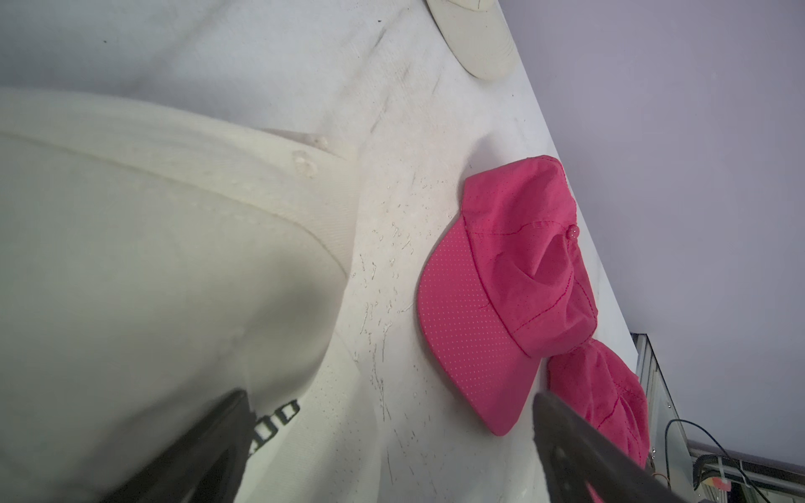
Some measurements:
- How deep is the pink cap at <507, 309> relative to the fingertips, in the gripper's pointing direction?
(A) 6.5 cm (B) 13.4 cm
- (B)
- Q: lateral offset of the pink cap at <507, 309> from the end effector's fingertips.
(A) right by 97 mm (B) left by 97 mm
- (A)
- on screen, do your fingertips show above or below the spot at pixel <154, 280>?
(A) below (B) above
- (A)
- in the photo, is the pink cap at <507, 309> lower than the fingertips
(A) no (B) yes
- (A)
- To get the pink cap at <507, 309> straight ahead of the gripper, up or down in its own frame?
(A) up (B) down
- (B)
